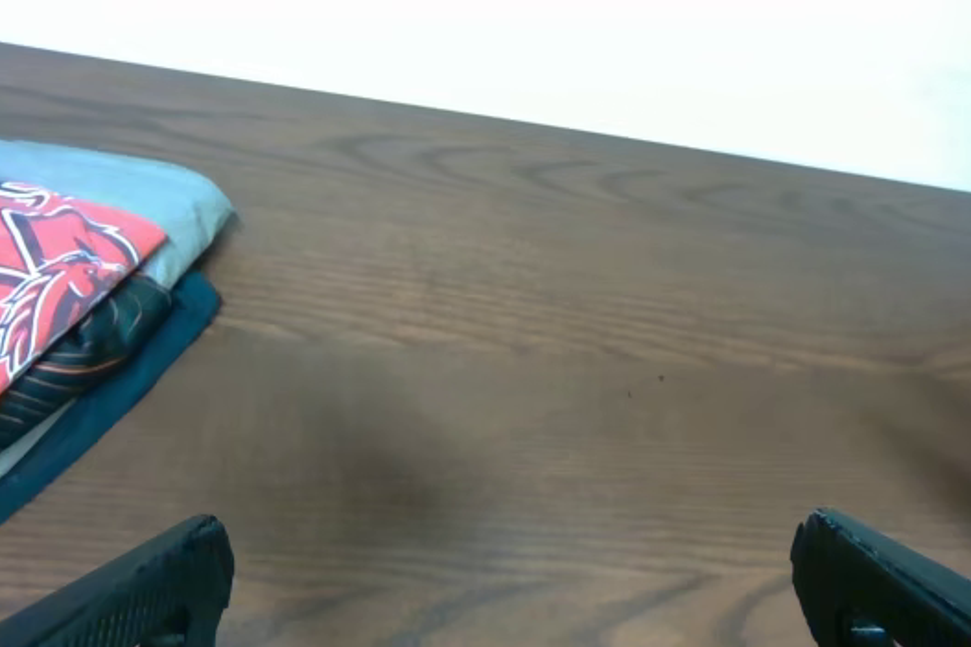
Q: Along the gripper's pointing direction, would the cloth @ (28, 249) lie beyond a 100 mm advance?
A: Yes.
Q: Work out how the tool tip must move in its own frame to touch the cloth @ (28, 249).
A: Left by 262 mm, down by 28 mm and forward by 235 mm.
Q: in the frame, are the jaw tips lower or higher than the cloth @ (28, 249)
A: Lower.
